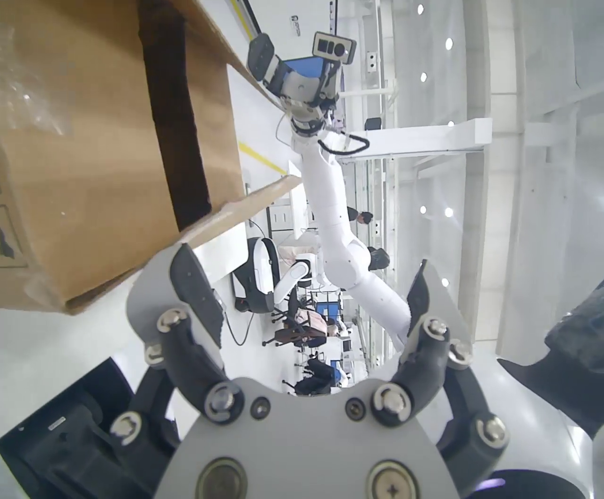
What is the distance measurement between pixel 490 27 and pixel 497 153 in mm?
2716

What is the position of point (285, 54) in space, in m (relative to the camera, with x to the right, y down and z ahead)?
(-0.363, -2.994, 3.328)

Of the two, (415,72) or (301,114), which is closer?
(301,114)

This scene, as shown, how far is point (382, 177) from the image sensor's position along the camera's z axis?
657.2cm

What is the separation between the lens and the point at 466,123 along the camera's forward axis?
17.074 ft

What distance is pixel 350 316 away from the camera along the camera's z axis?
646.5cm

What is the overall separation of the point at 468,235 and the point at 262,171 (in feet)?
19.818

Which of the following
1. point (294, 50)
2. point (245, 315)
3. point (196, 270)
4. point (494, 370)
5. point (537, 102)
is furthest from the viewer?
point (537, 102)

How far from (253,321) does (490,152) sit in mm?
6548

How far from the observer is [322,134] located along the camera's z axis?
1.401 feet

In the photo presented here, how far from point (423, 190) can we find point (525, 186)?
2.362m

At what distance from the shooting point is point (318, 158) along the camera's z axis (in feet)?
1.537

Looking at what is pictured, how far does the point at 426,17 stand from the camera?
5.043 m

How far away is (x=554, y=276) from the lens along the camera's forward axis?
14.558 ft

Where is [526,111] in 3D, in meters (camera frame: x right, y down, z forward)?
(4.941, -3.140, 4.643)

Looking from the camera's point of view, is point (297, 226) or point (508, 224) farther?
point (508, 224)

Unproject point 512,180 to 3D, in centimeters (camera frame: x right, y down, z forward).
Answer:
(507.9, -171.5, 534.5)

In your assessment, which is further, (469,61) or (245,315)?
(469,61)

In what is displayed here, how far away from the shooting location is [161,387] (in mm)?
76

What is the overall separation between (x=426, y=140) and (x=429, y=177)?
1204mm

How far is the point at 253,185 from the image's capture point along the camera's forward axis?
2.933 m

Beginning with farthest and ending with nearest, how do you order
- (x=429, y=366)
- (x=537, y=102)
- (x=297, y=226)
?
(x=537, y=102) > (x=297, y=226) > (x=429, y=366)

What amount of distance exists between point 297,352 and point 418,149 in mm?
5635
